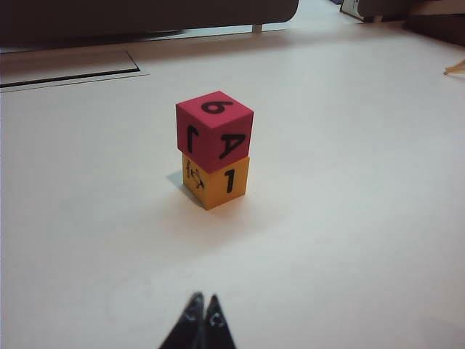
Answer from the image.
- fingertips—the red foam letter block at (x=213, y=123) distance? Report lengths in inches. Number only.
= 7.9
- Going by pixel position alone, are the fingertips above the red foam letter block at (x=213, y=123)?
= no
